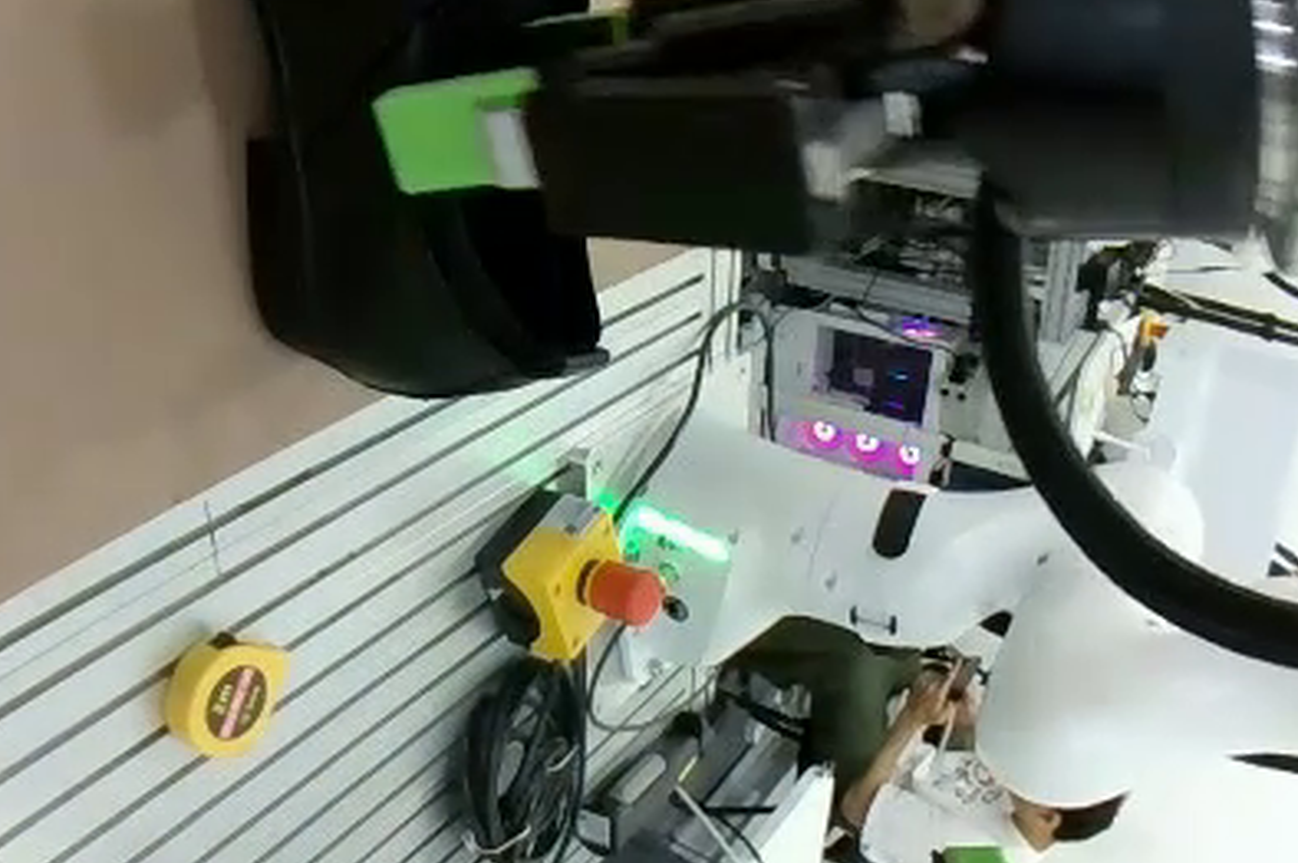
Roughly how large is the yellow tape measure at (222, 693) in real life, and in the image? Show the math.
Real size ~ 5.8 cm
Endpoints: (203, 751), (241, 639)
Size in pixels = sqrt((241 - 203)**2 + (751 - 639)**2) = 118 px
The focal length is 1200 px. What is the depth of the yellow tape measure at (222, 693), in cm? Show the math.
Depth = focal length * real size / size in pixels = 1200 * 5.8 / 118 = 59.0 cm
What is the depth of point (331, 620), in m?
0.646
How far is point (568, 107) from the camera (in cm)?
21.2
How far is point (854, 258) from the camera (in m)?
2.591
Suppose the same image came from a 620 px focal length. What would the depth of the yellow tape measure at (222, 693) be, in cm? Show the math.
Depth = focal length * real size / size in pixels = 620 * 5.8 / 118 = 30.5 cm
